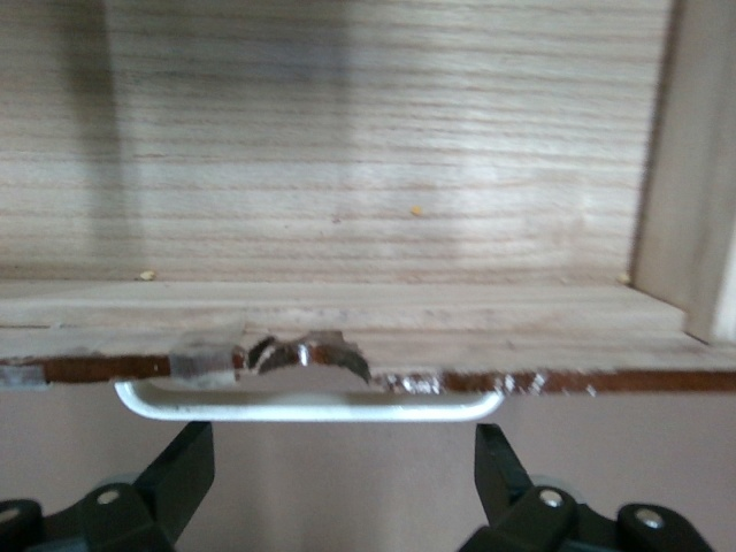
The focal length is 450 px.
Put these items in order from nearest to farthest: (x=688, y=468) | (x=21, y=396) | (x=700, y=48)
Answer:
(x=700, y=48), (x=21, y=396), (x=688, y=468)

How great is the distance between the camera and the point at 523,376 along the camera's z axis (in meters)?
0.140

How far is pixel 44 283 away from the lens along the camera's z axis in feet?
0.624

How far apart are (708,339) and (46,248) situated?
10.73 inches

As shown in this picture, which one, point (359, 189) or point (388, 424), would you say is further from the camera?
point (388, 424)

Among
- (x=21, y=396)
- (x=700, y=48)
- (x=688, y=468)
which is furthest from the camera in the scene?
(x=688, y=468)

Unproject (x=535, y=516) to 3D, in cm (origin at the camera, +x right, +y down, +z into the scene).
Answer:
(3.7, 5.3, 9.9)

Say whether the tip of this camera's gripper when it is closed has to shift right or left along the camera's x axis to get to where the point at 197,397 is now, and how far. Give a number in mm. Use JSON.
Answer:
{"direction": "left", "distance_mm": 59}

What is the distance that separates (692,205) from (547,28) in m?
0.093

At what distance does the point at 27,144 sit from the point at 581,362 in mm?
230

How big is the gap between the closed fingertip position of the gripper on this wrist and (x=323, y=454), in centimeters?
20.8

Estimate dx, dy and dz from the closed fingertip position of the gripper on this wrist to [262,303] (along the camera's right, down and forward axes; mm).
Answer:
(-33, -54, 12)

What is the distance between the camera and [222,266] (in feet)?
0.645

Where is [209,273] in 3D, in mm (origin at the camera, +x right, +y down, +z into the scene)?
(-72, -3, 197)

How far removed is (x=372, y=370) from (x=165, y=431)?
0.915 ft

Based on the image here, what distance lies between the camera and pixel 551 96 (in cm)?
18.9

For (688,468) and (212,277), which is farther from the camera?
(688,468)

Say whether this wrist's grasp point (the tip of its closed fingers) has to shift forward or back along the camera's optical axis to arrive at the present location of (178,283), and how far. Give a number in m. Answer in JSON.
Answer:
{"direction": "forward", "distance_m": 0.031}

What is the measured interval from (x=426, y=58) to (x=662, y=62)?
0.102 m

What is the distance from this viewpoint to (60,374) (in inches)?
5.06

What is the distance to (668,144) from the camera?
0.620ft

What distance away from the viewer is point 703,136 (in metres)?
0.173

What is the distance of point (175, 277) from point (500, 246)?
14.6 cm

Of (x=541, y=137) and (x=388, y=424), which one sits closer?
(x=541, y=137)

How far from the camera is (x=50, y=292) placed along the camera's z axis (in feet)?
0.587

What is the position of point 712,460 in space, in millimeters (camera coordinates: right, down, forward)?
(285, 150, 370)

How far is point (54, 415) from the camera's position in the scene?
0.340 metres
